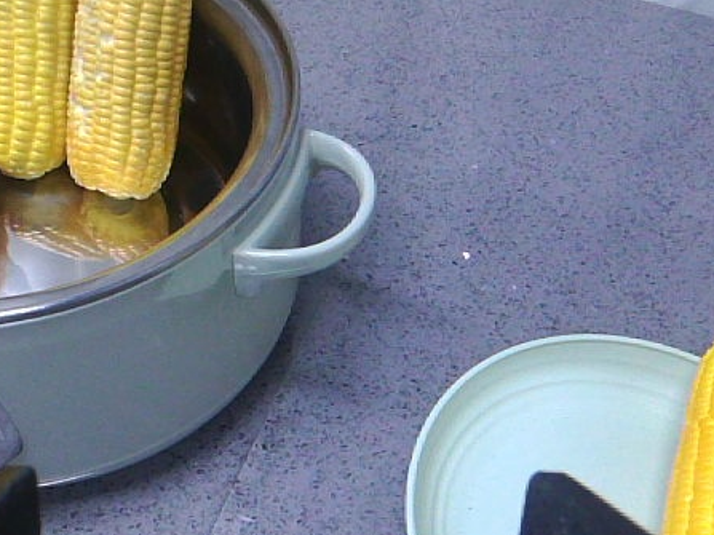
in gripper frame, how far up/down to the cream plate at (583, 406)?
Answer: down by 9.7 centimetres
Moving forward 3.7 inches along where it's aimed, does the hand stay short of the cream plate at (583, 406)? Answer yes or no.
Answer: yes
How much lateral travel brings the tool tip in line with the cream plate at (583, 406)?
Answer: right by 14.1 centimetres
